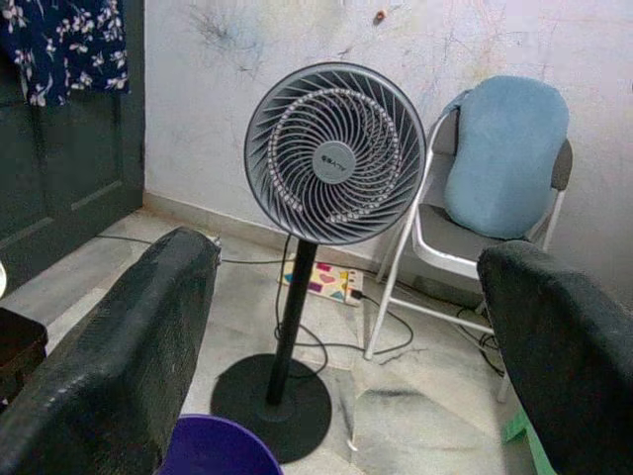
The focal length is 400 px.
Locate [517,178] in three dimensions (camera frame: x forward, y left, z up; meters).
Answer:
(1.107, -0.561, 0.158)

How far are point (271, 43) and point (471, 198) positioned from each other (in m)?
0.762

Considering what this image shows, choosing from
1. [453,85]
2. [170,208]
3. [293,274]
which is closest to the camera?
[293,274]

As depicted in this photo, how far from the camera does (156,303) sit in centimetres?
6.6

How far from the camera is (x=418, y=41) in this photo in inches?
45.69

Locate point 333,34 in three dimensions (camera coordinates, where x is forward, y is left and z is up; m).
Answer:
(1.192, -0.055, 0.601)

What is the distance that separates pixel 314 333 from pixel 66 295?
68.5 centimetres

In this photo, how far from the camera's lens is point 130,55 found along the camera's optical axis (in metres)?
1.247

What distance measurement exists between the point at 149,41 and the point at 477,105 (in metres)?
1.037

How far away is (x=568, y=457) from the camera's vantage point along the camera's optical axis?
0.069 meters

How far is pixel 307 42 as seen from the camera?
3.979 ft

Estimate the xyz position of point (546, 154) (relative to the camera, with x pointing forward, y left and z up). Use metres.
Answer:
(1.097, -0.635, 0.222)

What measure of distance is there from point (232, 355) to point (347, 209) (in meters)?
0.617

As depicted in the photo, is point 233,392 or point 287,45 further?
point 287,45

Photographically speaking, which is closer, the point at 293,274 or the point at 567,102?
the point at 293,274

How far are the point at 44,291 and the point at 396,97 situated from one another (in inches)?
41.40

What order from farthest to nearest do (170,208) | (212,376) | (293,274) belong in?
(170,208)
(212,376)
(293,274)

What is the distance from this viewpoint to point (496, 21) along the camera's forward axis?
1.105m

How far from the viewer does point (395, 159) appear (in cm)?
58.2

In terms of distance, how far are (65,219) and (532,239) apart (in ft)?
4.494

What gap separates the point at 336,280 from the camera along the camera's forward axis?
1412 millimetres

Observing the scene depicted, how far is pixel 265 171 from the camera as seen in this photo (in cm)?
59.6

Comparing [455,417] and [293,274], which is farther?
[455,417]
